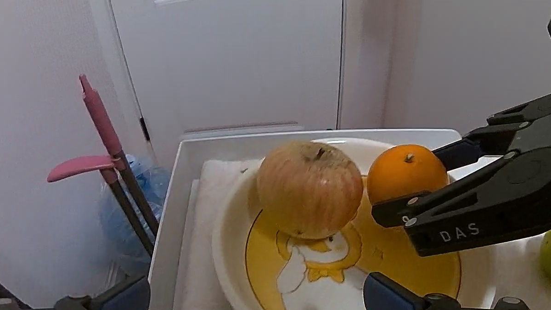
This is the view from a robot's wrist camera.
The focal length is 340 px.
Is the breadth of the reddish apple smaller than 0.16 meters? -> yes
Between the white tray and the reddish apple, which is further from where the shot was taken? Answer in a sentence. -> I think the white tray.
Is the white door or is the pink-handled mop the farther one from the camera? Answer in a sentence. -> The white door is deeper.
